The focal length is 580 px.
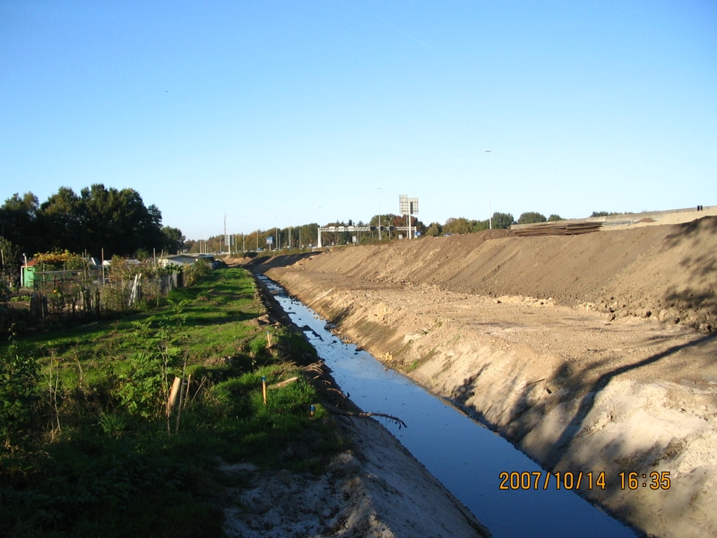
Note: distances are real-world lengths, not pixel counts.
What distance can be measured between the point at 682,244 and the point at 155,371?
16.9 meters

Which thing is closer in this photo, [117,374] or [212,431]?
[212,431]

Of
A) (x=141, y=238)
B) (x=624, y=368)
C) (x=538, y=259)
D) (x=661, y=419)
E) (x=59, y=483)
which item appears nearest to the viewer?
(x=59, y=483)

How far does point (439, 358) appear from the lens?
52.2 feet

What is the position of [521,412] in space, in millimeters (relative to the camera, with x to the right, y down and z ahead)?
(3151, 2773, 11172)

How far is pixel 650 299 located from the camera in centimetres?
1644

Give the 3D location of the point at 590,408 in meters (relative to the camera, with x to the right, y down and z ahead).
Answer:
(3.88, 2.34, 9.70)

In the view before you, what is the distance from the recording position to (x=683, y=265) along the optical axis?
56.0 ft

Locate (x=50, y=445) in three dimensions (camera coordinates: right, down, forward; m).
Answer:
(-3.49, 1.99, 6.55)

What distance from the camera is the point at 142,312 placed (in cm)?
2097

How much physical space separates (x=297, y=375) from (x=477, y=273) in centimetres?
2243

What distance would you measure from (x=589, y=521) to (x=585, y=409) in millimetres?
2373

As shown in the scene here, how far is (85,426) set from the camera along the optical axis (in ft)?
24.2

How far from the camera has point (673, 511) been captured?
7008 mm

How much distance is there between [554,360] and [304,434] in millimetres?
6169

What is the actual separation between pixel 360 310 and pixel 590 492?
18212 mm

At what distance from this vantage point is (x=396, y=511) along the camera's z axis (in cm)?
631

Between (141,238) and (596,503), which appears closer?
(596,503)

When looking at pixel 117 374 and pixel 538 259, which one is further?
pixel 538 259

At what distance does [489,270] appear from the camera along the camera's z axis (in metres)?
30.9

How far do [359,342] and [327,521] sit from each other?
1579 centimetres

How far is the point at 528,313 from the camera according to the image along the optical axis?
63.1ft

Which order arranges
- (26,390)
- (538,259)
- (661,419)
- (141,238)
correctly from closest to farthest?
(26,390)
(661,419)
(538,259)
(141,238)
